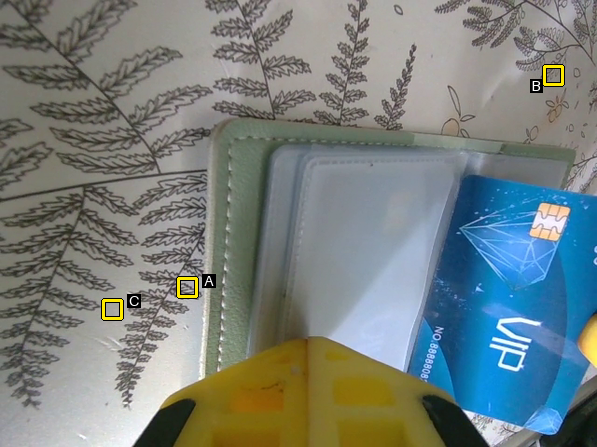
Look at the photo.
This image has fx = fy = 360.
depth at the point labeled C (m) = 0.073
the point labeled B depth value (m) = 0.134
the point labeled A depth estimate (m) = 0.081
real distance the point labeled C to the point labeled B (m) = 0.162
